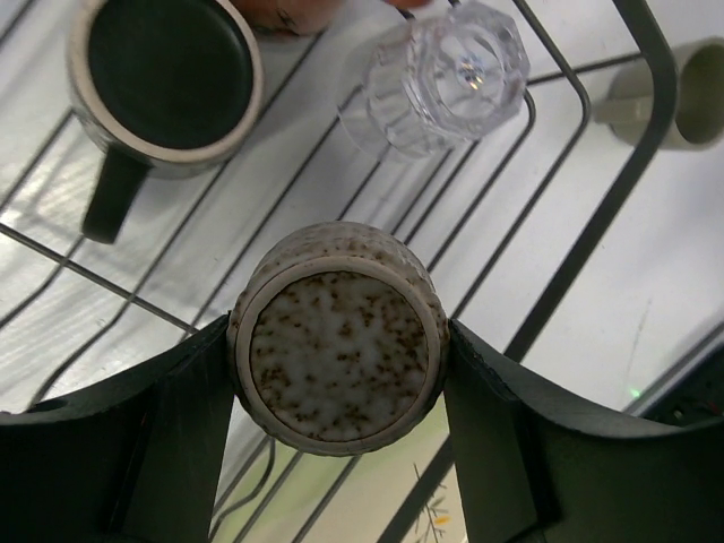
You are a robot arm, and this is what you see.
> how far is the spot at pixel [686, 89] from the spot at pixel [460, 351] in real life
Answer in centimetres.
31 cm
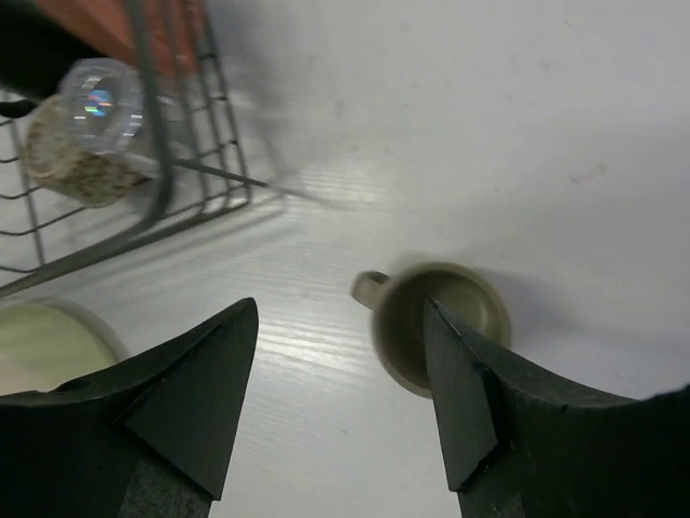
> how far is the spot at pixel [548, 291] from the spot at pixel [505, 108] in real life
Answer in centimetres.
11 cm
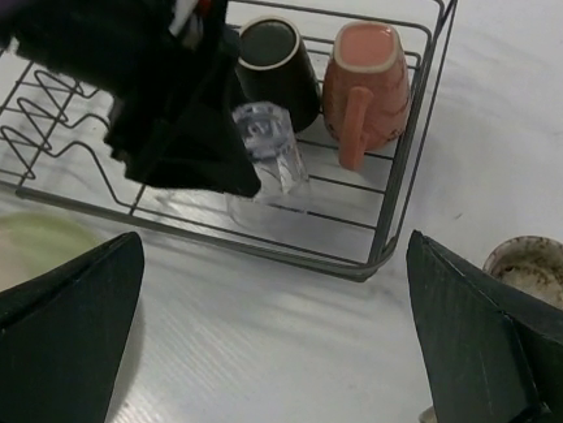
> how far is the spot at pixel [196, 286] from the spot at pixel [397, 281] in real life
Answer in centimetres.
15 cm
